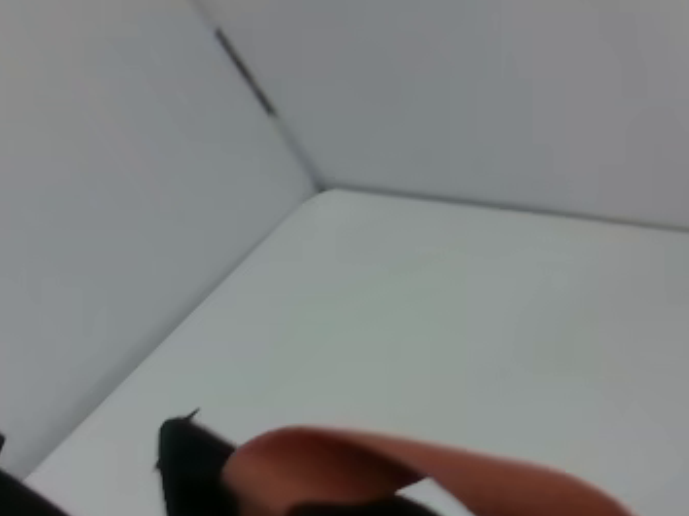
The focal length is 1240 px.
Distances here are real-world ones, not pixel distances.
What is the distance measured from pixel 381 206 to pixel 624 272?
0.231 m

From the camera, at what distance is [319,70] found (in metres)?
0.777

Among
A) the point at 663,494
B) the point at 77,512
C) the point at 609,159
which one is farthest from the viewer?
the point at 77,512

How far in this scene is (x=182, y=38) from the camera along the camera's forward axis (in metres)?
0.846

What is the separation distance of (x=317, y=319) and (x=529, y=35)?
22.8 centimetres

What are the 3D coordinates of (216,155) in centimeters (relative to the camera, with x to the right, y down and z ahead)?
(-8.9, -7.2, 87.1)

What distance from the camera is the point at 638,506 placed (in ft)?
1.604

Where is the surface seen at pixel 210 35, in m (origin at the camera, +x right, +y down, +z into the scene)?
(-0.091, -0.151, 0.857)

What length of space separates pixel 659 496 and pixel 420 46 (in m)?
0.289

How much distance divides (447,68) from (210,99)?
0.245 m

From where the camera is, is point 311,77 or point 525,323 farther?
point 311,77

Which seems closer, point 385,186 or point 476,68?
point 476,68

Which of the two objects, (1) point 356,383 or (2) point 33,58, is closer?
(1) point 356,383

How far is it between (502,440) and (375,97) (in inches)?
10.31

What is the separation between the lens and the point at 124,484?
2.334ft

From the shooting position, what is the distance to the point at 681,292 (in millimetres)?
577

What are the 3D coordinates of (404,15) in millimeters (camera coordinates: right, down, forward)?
(31, -127, 661)

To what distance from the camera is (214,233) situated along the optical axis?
87.7cm

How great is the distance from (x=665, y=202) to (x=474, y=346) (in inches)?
4.64

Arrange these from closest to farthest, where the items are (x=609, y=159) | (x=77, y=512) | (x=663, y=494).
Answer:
(x=663, y=494) → (x=609, y=159) → (x=77, y=512)

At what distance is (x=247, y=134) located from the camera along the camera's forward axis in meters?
0.882

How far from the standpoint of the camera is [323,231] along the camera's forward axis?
828 millimetres

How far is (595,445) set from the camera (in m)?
0.529
